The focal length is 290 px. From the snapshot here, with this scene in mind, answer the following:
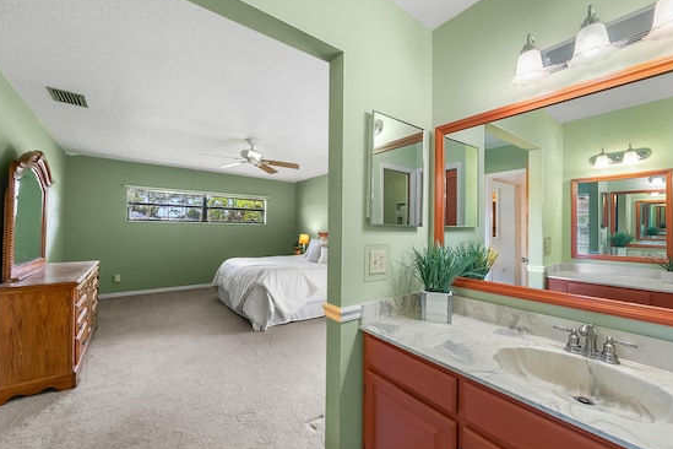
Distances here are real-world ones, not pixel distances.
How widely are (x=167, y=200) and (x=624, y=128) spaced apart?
6.52 meters

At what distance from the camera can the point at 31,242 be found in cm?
302

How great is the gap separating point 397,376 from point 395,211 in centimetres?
77

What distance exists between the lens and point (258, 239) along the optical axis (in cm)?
683

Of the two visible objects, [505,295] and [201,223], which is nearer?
[505,295]

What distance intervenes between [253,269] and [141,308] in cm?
199

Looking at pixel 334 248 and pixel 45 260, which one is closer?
pixel 334 248

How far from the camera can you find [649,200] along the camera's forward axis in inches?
42.9

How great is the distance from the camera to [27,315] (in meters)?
2.23

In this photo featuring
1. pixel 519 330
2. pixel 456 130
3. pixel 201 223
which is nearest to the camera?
pixel 519 330

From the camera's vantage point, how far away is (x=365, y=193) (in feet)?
4.72

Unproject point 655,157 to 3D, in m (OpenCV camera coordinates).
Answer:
(1.20, -0.25, 1.06)

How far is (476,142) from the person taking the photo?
1.57 metres

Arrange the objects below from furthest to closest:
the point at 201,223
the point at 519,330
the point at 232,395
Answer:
1. the point at 201,223
2. the point at 232,395
3. the point at 519,330

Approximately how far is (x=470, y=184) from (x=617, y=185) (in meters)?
0.61

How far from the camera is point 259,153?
13.7ft

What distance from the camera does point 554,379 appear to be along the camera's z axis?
3.65 ft

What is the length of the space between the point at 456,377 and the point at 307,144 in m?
3.79

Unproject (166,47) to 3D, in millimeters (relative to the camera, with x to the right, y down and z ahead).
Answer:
(-1149, -1200, 2022)

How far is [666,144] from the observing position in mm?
1028

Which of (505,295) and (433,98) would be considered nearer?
(505,295)

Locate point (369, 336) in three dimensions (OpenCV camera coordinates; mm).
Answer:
(161, 537, 1398)

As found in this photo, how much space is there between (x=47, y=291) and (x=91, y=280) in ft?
2.95
